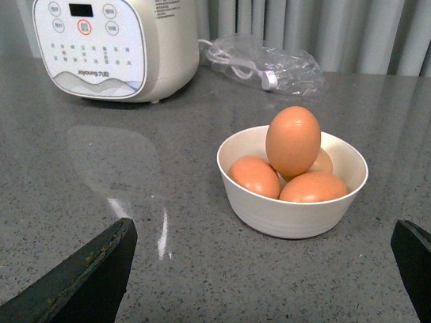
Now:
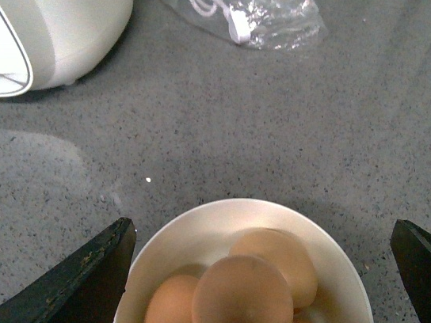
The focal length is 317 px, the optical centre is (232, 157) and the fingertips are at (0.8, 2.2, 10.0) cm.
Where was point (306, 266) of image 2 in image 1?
[326, 161]
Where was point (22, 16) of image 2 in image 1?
[151, 46]
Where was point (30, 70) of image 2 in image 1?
[144, 79]
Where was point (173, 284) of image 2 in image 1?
[242, 160]
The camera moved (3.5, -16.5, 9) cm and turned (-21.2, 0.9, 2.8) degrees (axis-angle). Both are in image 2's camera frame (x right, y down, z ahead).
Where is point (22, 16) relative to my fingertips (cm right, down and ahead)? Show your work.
In image 1: (151, 46)
Lens distortion: small
Corrected for the turn = (151, 46) rotated by (21.2, -0.9, -2.8) degrees = (116, -109)
Shift in y = -109 - 16 = -125 px
Pixels from centre = -109 - 157 = -266 px
Depth = (focal length * move down - pixels from centre * move ahead) / shift = (317 * (-16.5) - (-266) * 9) / (-125) = (-5230.5 - (-2394)) / (-125) = -2836.5 / (-125) = 22.7 cm
Right of the camera ~ -15.3 cm
Down from the camera ~ -10.3 cm
From the fingertips = (right, down, depth) - fingertips = (-15.3, -10.3, 22.7) - (0.8, 2.2, 10.0) = (-16.1, -12.5, 12.7) cm
Between the fingers? no
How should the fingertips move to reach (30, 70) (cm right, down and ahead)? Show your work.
In image 1: (144, 79)
Lens distortion: small
Corrected for the turn = (144, 79) rotated by (21.2, -0.9, -2.8) degrees = (114, -60)
Shift in y = -60 - 70 = -130 px
Pixels from centre = -60 - 157 = -217 px
Depth = (focal length * move down - pixels from centre * move ahead) / shift = (317 * (-16.5) - (-217) * 9) / (-130) = (-5230.5 - (-1953)) / (-130) = -3277.5 / (-130) = 25.2 cm
Right of the camera ~ -16.3 cm
Down from the camera ~ -7.0 cm
From the fingertips = (right, down, depth) - fingertips = (-16.3, -7.0, 25.2) - (0.8, 2.2, 10.0) = (-17.1, -9.2, 15.2) cm
Between the fingers? no
